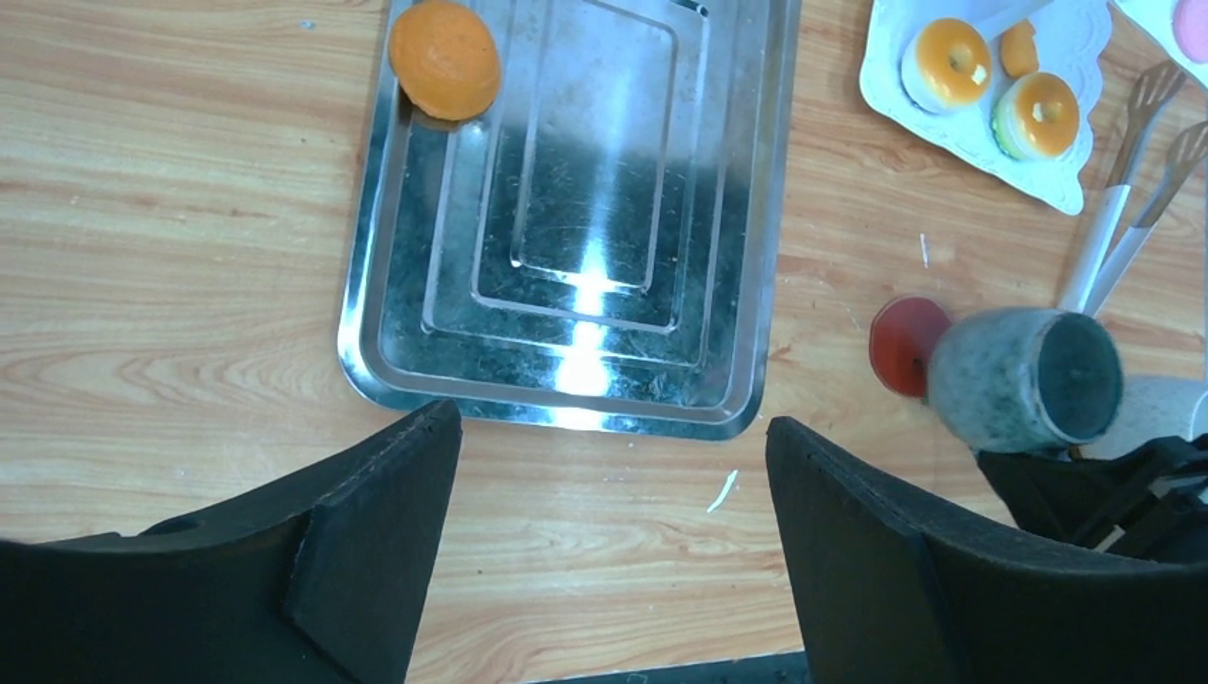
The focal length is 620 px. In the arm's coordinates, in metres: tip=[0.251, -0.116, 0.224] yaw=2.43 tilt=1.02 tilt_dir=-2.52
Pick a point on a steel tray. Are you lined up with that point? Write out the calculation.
Steel tray: at (584, 213)
Spot straight below the gripper: (480, 413)
Offset right in the picture ≈ 0.058 m
Offset up in the picture ≈ 0.123 m
Picture right, in the arm's axes = (cos(yaw), sin(yaw)) = (cos(2.43), sin(2.43)) = (-0.757, 0.653)
Picture up, in the arm's axes = (-sin(yaw), cos(yaw)) = (-0.653, -0.757)
Move = offset right × picture right + offset up × picture up = 0.058 × (-0.757, 0.653) + 0.123 × (-0.653, -0.757) = (-0.124, -0.055) m
New position = tip + move = (0.251, -0.116) + (-0.124, -0.055) = (0.127, -0.171) m
Distance to move = √((-0.124)² + (-0.055)²) = 0.136 m
Lined up (within 0.02 m)? 0.136 ≥ 0.02, so no
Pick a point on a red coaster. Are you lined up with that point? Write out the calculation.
Red coaster: at (906, 346)
Spot straight below the gripper: (480, 413)
Offset right in the picture ≈ 0.316 m
Offset up in the picture ≈ 0.055 m
Picture right, in the arm's axes = (cos(yaw), sin(yaw)) = (cos(2.43), sin(2.43)) = (-0.757, 0.653)
Picture up, in the arm's axes = (-sin(yaw), cos(yaw)) = (-0.653, -0.757)
Move = offset right × picture right + offset up × picture up = 0.316 × (-0.757, 0.653) + 0.055 × (-0.653, -0.757) = (-0.275, 0.165) m
New position = tip + move = (0.251, -0.116) + (-0.275, 0.165) = (-0.024, 0.049) m
Distance to move = √((-0.275)² + 0.165²) = 0.321 m
Lined up (within 0.02 m)? 0.321 ≥ 0.02, so no
